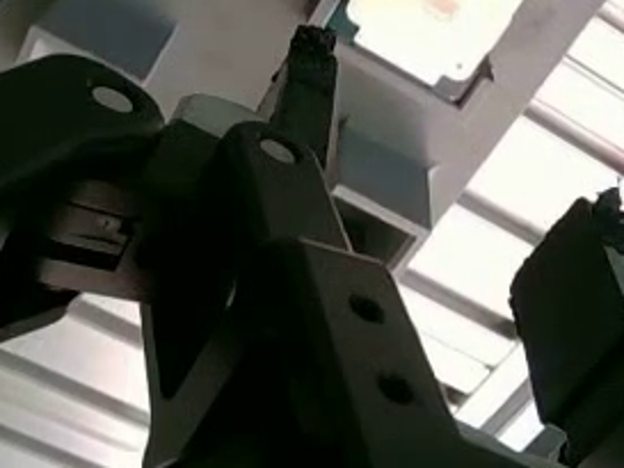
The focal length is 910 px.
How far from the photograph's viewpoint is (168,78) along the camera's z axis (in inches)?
11.55

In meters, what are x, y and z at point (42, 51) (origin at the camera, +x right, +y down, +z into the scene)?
(-0.073, -0.050, 0.251)

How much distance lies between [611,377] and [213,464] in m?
0.072

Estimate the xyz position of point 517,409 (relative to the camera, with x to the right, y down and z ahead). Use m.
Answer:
(0.085, 0.073, 0.371)

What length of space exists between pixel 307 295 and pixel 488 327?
10.73 inches

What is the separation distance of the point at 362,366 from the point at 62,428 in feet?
1.108

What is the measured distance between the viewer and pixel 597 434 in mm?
121

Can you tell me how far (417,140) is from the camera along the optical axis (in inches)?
11.70

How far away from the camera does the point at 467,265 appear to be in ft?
1.092

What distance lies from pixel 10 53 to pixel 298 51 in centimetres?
17.8

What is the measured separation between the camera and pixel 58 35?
250 mm

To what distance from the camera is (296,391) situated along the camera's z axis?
0.080 meters

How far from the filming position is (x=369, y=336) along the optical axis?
84 mm

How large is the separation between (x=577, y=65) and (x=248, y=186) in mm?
211

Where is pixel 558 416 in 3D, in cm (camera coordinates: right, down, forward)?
(3.6, 2.6, 12.9)

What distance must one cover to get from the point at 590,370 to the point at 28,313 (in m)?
0.076

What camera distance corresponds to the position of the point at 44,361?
372 millimetres

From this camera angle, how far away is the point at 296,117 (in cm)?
12.8
